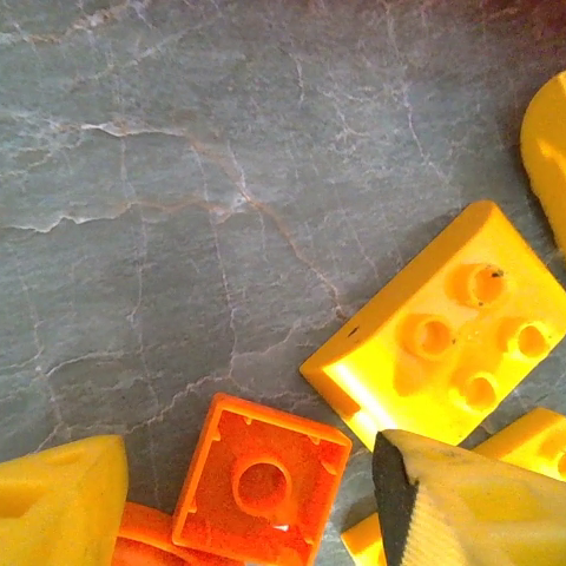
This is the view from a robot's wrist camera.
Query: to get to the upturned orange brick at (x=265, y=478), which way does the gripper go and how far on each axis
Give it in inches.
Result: right 0.2, down 0.5, forward 0.2
